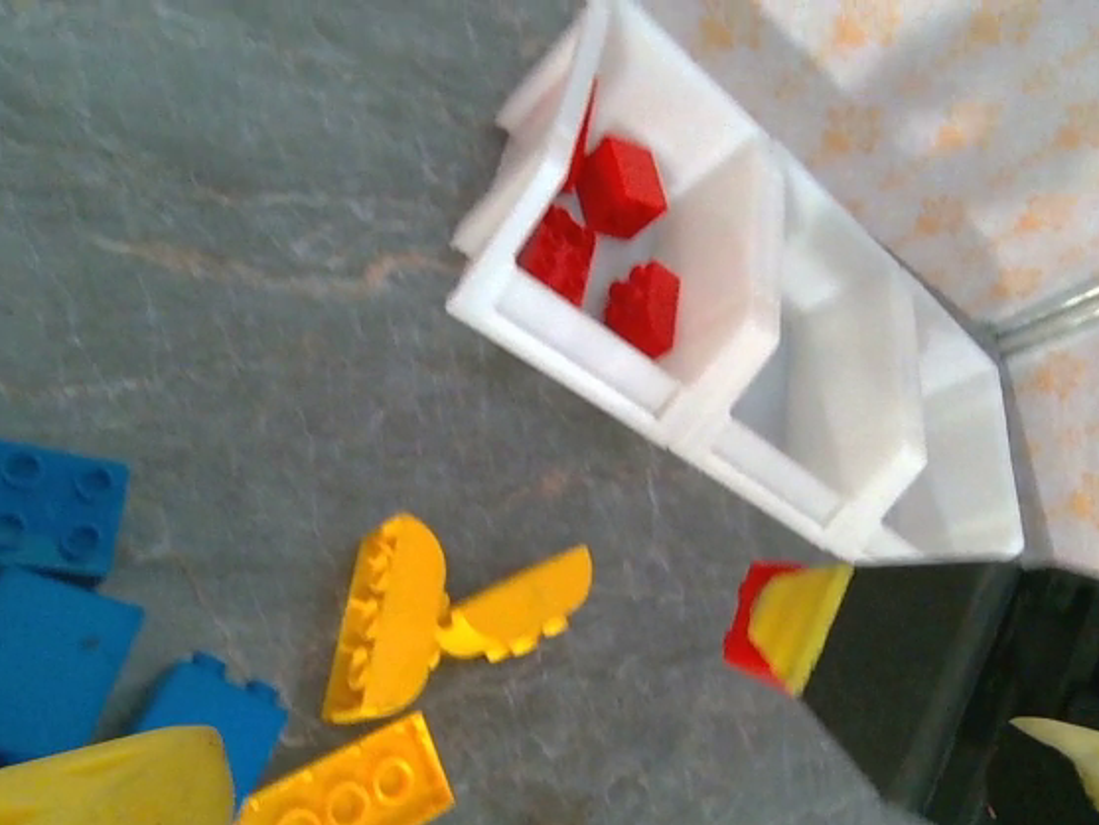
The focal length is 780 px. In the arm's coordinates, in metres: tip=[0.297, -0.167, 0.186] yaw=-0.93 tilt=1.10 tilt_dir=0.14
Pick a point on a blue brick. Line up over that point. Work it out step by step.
Blue brick: at (194, 691)
Spot straight below the gripper: (181, 811)
Gap right in the image ~ -0.011 m
Gap up in the image ~ 0.027 m
Image right, in the arm's axes = (cos(yaw), sin(yaw)) = (cos(-0.93), sin(-0.93)) = (0.598, -0.802)
Image up, in the arm's axes = (-sin(yaw), cos(yaw)) = (0.802, 0.598)
Move = gap right * image right + gap up * image up = -0.011 * (0.598, -0.802) + 0.027 * (0.802, 0.598) = (0.015, 0.025) m
Goal = tip + move = (0.297, -0.167) + (0.015, 0.025) = (0.312, -0.142) m
Length of the move = sqrt(0.015**2 + 0.025**2) = 0.029 m
Already lined up (within 0.02 m)? 0.029 >= 0.02, so no
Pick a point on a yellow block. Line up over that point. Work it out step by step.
Yellow block: at (316, 824)
Spot straight below the gripper: (181, 811)
Gap right in the image ~ 0.033 m
Gap up in the image ~ -0.004 m
Image right, in the arm's axes = (cos(yaw), sin(yaw)) = (cos(-0.93), sin(-0.93)) = (0.598, -0.802)
Image up, in the arm's axes = (-sin(yaw), cos(yaw)) = (0.802, 0.598)
Move = gap right * image right + gap up * image up = 0.033 * (0.598, -0.802) + (-0.004) * (0.802, 0.598) = (0.017, -0.029) m
Goal = tip + move = (0.297, -0.167) + (0.017, -0.029) = (0.314, -0.196) m
Length of the move = sqrt(0.017**2 + (-0.029)**2) = 0.034 m
Already lined up (within 0.02 m)? 0.034 >= 0.02, so no
